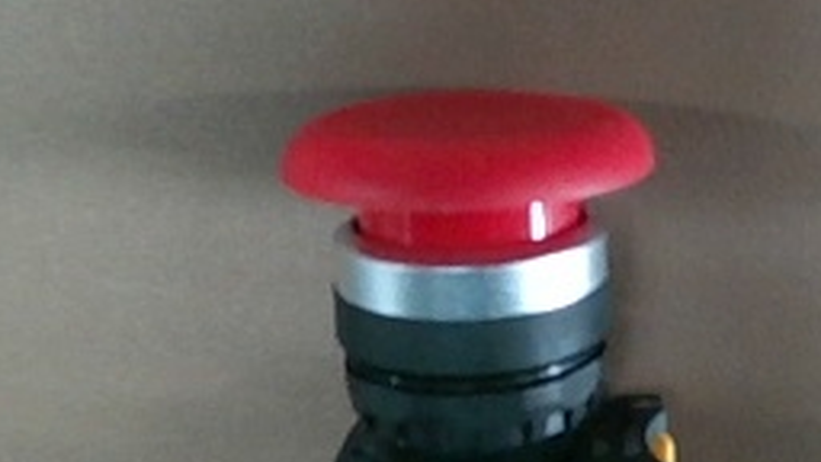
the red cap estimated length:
3.7 cm.
